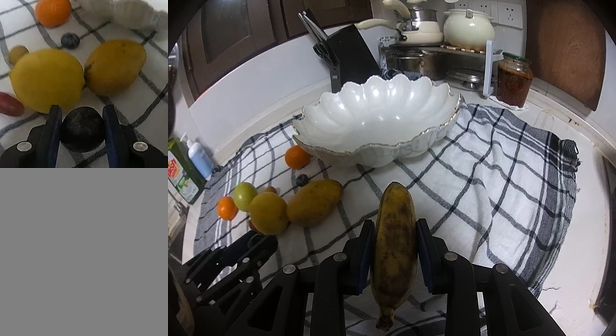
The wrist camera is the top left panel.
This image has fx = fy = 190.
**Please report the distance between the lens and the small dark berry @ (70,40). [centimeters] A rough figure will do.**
22 centimeters

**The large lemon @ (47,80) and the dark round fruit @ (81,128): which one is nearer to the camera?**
the dark round fruit

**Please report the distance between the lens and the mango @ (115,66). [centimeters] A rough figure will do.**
16 centimeters

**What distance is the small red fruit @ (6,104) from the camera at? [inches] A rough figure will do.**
6 inches

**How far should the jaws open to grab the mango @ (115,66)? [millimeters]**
48 millimeters

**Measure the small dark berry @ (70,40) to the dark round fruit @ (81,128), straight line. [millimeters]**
131 millimeters

